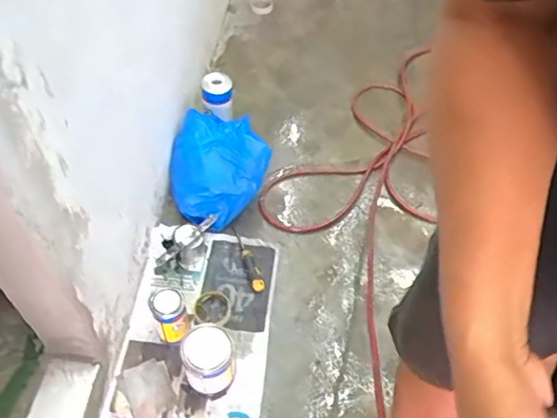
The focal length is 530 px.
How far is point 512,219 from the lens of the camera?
340mm

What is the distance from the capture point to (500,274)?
1.113 feet

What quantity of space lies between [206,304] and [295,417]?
12.83 inches

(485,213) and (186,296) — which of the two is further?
(186,296)

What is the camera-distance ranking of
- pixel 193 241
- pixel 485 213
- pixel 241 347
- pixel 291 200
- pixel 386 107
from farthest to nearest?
1. pixel 386 107
2. pixel 291 200
3. pixel 193 241
4. pixel 241 347
5. pixel 485 213

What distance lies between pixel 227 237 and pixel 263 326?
260 millimetres

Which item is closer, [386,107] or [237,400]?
[237,400]

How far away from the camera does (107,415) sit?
1.077m

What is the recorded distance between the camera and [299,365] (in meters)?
1.177

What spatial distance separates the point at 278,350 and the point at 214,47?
1193mm

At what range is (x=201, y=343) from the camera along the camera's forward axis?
1.056 metres

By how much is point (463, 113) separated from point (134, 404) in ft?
3.216

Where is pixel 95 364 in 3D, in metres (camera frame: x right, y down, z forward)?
(-0.358, 0.304, 1.033)

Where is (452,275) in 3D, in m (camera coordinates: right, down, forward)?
(0.113, 0.043, 0.342)

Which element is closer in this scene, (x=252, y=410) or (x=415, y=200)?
(x=252, y=410)

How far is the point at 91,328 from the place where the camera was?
0.980 metres

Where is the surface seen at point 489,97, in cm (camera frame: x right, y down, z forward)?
(14.0, -7.4, 35.0)

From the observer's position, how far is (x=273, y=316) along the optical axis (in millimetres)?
1237

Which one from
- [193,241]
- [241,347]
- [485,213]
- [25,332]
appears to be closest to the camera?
[485,213]

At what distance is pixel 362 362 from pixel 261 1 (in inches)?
55.25

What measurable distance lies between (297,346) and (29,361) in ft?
1.809

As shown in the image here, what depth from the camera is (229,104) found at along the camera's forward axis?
1493 mm

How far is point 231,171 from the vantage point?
4.277 feet
